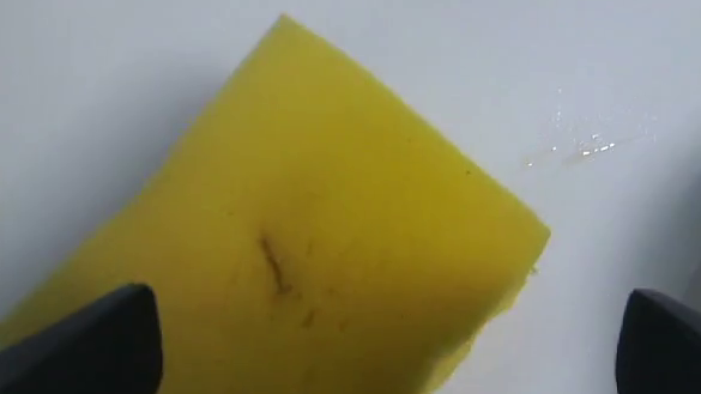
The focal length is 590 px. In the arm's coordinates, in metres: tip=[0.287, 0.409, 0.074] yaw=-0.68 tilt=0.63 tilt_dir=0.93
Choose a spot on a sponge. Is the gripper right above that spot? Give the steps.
Sponge: at (306, 243)
Spot straight below the gripper: (388, 360)
Offset right in the image ≈ -0.021 m
Offset up in the image ≈ 0.027 m
Image right, in the arm's axes = (cos(yaw), sin(yaw)) = (cos(-0.68), sin(-0.68)) = (0.778, -0.629)
Image up, in the arm's axes = (-sin(yaw), cos(yaw)) = (0.629, 0.778)
Move = offset right × image right + offset up × image up = -0.021 × (0.778, -0.629) + 0.027 × (0.629, 0.778) = (0.001, 0.034) m
New position = tip + move = (0.287, 0.409) + (0.001, 0.034) = (0.288, 0.443) m
Distance to move = √(0.001² + 0.034²) = 0.034 m
Lined up (within 0.02 m)? 0.034 ≥ 0.02, so no
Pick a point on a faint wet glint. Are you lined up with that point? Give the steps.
Faint wet glint: at (586, 147)
Spot straight below the gripper: (388, 360)
Offset right in the image ≈ 0.077 m
Offset up in the image ≈ 0.080 m
Image right, in the arm's axes = (cos(yaw), sin(yaw)) = (cos(-0.68), sin(-0.68)) = (0.778, -0.629)
Image up, in the arm's axes = (-sin(yaw), cos(yaw)) = (0.629, 0.778)
Move = offset right × image right + offset up × image up = 0.077 × (0.778, -0.629) + 0.080 × (0.629, 0.778) = (0.110, 0.014) m
New position = tip + move = (0.287, 0.409) + (0.110, 0.014) = (0.397, 0.423) m
Distance to move = √(0.110² + 0.014²) = 0.111 m
Lined up (within 0.02 m)? 0.111 ≥ 0.02, so no
